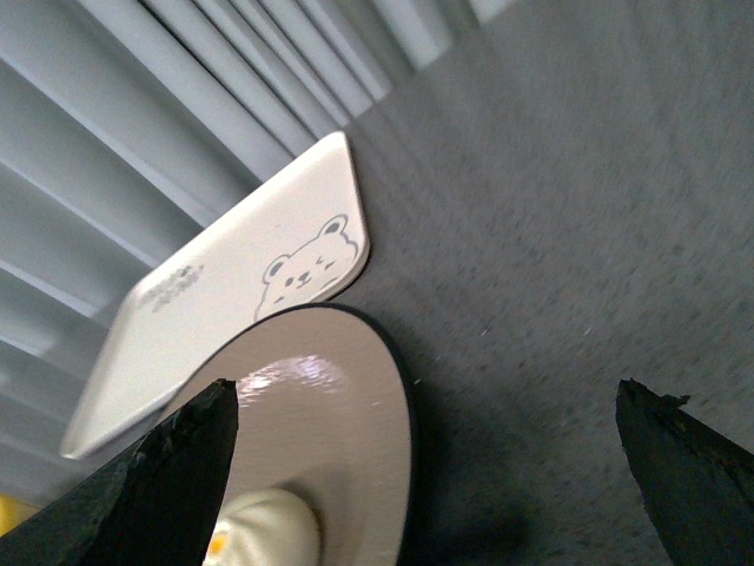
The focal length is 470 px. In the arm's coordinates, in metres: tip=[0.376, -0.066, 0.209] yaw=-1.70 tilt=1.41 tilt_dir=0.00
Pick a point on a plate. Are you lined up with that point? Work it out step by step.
Plate: at (343, 402)
Where the gripper would land if lowered straight down: (610, 556)
Offset right in the picture ~ -0.097 m
Offset up in the picture ~ 0.082 m
Picture right, in the arm's axes = (cos(yaw), sin(yaw)) = (cos(-1.70), sin(-1.70)) = (-0.129, -0.992)
Picture up, in the arm's axes = (-sin(yaw), cos(yaw)) = (0.992, -0.129)
Move = offset right * picture right + offset up * picture up = -0.097 * (-0.129, -0.992) + 0.082 * (0.992, -0.129) = (0.094, 0.086) m
Target = tip + move = (0.376, -0.066) + (0.094, 0.086) = (0.470, 0.020) m
Length of the move = sqrt(0.094**2 + 0.086**2) = 0.127 m
Lined up (within 0.02 m)? 0.127 >= 0.02, so no
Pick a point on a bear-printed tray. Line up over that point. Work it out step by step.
Bear-printed tray: at (225, 320)
Where the gripper would land if lowered straight down: (610, 556)
Offset right in the picture ~ -0.269 m
Offset up in the picture ~ 0.251 m
Picture right, in the arm's axes = (cos(yaw), sin(yaw)) = (cos(-1.70), sin(-1.70)) = (-0.129, -0.992)
Picture up, in the arm's axes = (-sin(yaw), cos(yaw)) = (0.992, -0.129)
Move = offset right * picture right + offset up * picture up = -0.269 * (-0.129, -0.992) + 0.251 * (0.992, -0.129) = (0.284, 0.234) m
Target = tip + move = (0.376, -0.066) + (0.284, 0.234) = (0.660, 0.168) m
Length of the move = sqrt(0.284**2 + 0.234**2) = 0.368 m
Lined up before moving (within 0.02 m)? 0.368 >= 0.02, so no
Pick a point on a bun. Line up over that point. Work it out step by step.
Bun: at (272, 524)
Where the gripper would land if lowered straight down: (610, 556)
Offset right in the picture ~ -0.114 m
Offset up in the picture ~ 0.018 m
Picture right, in the arm's axes = (cos(yaw), sin(yaw)) = (cos(-1.70), sin(-1.70)) = (-0.129, -0.992)
Picture up, in the arm's axes = (-sin(yaw), cos(yaw)) = (0.992, -0.129)
Move = offset right * picture right + offset up * picture up = -0.114 * (-0.129, -0.992) + 0.018 * (0.992, -0.129) = (0.033, 0.111) m
Target = tip + move = (0.376, -0.066) + (0.033, 0.111) = (0.409, 0.045) m
Length of the move = sqrt(0.033**2 + 0.111**2) = 0.116 m
Lined up before moving (within 0.02 m)? 0.116 >= 0.02, so no
